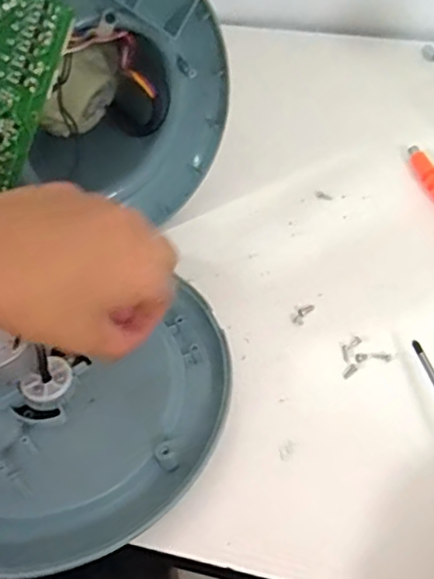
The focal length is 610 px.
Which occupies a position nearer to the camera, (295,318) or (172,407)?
(172,407)

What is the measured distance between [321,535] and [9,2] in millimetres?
367

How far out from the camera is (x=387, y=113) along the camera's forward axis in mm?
593

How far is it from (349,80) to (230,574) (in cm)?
49.6

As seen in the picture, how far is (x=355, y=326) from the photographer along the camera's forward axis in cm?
44.7

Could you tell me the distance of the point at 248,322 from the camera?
1.535 ft

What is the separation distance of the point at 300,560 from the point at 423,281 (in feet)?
0.757

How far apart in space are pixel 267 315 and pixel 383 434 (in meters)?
0.128

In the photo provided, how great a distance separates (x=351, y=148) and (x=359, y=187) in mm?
48

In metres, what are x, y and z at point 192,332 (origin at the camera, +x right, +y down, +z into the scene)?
(-0.017, 0.032, 0.444)

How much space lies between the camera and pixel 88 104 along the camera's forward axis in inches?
20.32

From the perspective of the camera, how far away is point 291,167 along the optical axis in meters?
0.560

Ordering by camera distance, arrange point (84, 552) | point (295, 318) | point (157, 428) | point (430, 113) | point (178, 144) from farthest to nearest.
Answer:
1. point (430, 113)
2. point (178, 144)
3. point (295, 318)
4. point (157, 428)
5. point (84, 552)

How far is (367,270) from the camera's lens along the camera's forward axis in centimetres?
47.9

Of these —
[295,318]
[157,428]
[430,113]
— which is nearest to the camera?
[157,428]

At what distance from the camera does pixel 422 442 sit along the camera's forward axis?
0.388 metres

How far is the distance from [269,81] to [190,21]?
0.641 feet

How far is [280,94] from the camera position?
617mm

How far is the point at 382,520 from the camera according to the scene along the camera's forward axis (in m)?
0.364

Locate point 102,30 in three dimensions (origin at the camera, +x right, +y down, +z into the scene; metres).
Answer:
(-0.077, -0.176, 0.433)

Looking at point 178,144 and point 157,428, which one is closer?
point 157,428

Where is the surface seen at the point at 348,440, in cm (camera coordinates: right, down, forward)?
(8.9, 10.2, 39.7)

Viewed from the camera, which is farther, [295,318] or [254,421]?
[295,318]
